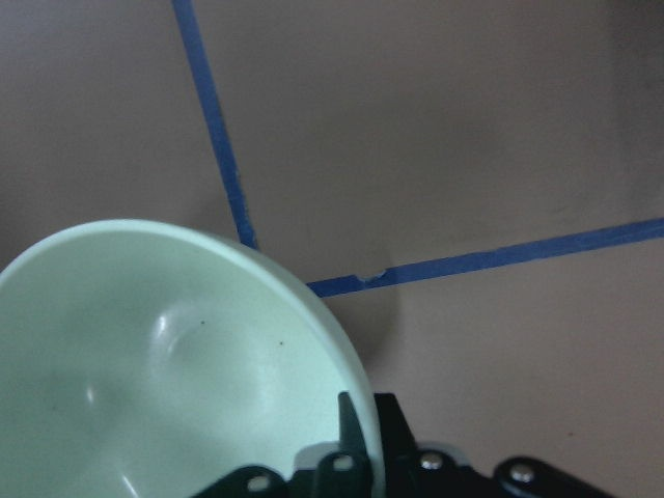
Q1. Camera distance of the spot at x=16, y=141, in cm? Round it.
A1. around 27 cm

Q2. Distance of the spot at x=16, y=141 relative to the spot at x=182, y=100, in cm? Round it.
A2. around 10 cm

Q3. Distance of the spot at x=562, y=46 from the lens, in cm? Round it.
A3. around 22 cm

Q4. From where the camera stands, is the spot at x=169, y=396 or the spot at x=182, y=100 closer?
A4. the spot at x=169, y=396

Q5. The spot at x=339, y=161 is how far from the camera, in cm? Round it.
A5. around 25 cm

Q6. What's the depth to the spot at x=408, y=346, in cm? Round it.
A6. around 27 cm

